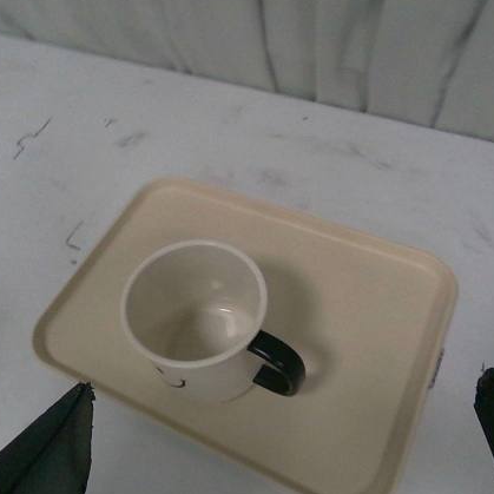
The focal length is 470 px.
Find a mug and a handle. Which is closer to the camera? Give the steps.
Mug: pixel (195, 298), depth: about 37.0 cm
Handle: pixel (283, 375), depth: about 29.0 cm
Compare the depths: 29.0 < 37.0
Closer to the camera: handle
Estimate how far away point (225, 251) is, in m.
0.306
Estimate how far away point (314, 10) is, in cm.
40.8
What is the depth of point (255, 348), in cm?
27.9
